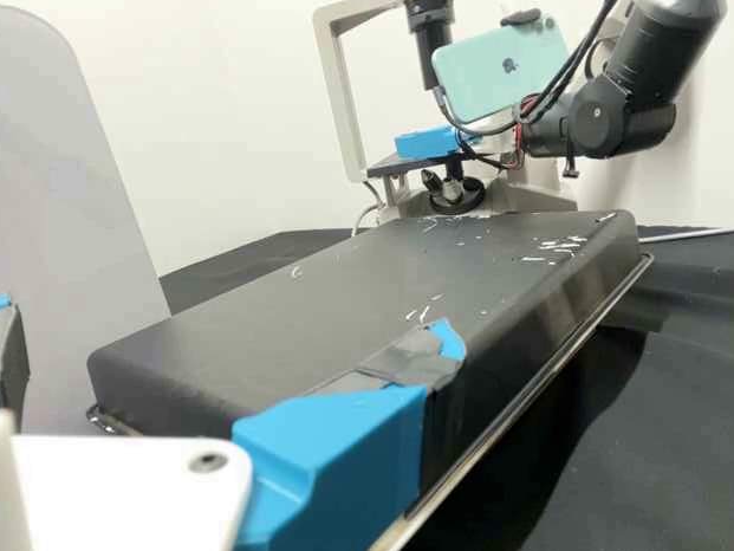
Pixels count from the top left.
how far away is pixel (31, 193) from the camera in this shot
The depth is 13.9 in.

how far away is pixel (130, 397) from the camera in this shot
The depth is 13.0 in.

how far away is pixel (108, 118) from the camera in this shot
The depth is 38.8 in.

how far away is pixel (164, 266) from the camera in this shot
The depth is 42.6 in.

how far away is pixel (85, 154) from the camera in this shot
The depth is 15.2 in.

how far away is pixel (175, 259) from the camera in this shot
The depth is 43.3 in.

